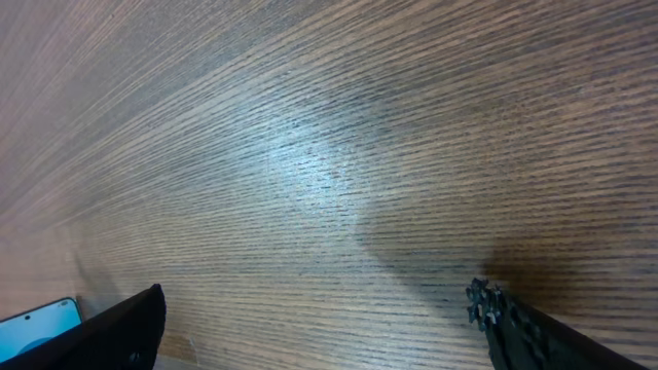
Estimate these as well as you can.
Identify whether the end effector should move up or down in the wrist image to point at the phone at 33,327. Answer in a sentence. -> Seen from the hand camera, aiming at the phone at 33,327 calls for a shift down.
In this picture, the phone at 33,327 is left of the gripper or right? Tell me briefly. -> The phone at 33,327 lies to the gripper's left.
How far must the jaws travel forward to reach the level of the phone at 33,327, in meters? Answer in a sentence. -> Along where the gripper points, the separation between its tips and the phone at 33,327 is 0.118 m.
